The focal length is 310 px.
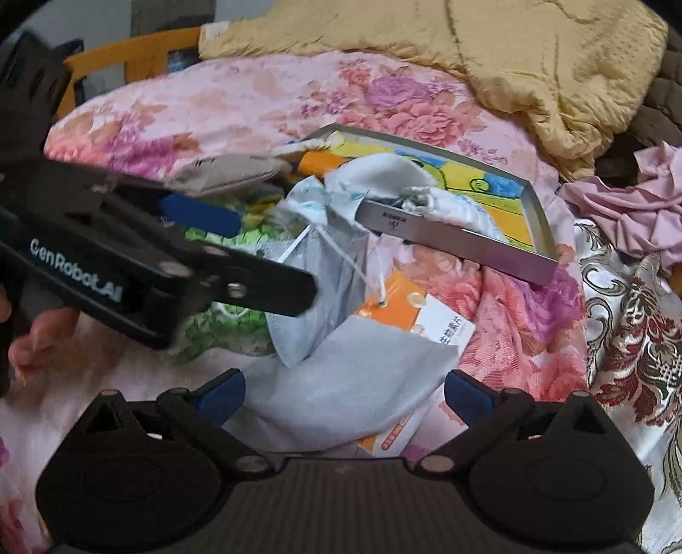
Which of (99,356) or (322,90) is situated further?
(322,90)

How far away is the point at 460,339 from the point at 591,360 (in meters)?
0.144

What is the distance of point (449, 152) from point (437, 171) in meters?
0.049

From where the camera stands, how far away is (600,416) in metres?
0.062

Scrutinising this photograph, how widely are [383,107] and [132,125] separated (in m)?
0.464

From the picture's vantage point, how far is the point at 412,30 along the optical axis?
55.4 centimetres

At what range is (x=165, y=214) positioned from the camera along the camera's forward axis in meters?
0.171

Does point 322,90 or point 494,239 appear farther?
point 322,90

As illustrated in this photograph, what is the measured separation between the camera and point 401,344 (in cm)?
19.4

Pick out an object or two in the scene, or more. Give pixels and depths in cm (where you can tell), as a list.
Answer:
- white pouch (384, 179): 30.6 cm
- shallow grey box (460, 243): 30.3 cm
- grey face mask (332, 292): 19.4 cm
- tan drawstring pouch (226, 171): 23.9 cm
- orange-white packet (422, 320): 21.9 cm
- brocade cloth (631, 324)

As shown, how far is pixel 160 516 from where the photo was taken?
35mm

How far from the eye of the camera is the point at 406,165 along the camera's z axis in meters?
0.296

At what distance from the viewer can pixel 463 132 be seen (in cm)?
52.1

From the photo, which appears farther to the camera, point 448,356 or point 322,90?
point 322,90

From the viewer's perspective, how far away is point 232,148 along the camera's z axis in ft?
1.363

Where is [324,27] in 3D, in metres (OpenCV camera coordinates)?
(-0.056, -0.725, 0.625)

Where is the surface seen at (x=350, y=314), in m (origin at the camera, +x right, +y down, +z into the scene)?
(0.004, 0.012, 0.207)

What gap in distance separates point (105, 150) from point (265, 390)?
39.5cm
